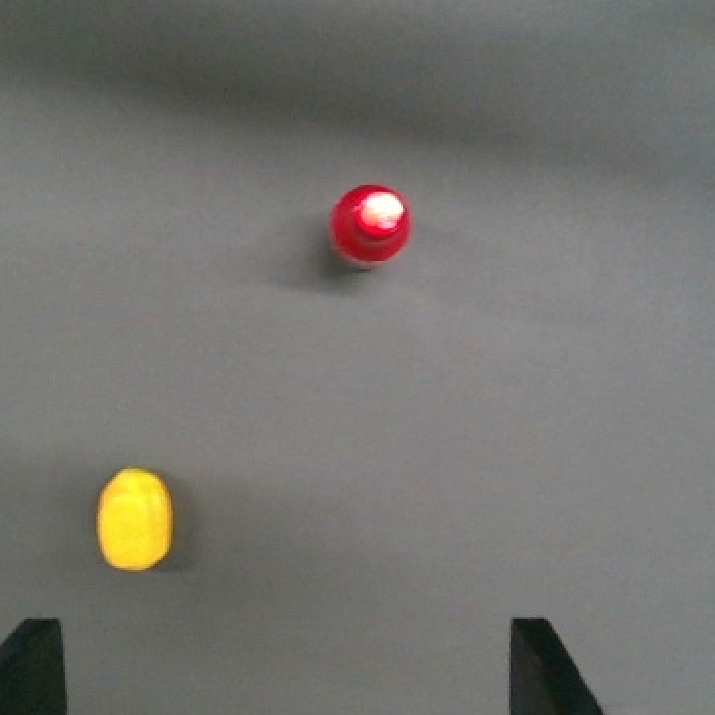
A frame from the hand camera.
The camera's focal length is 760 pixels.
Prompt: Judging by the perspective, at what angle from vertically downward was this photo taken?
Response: 6 deg.

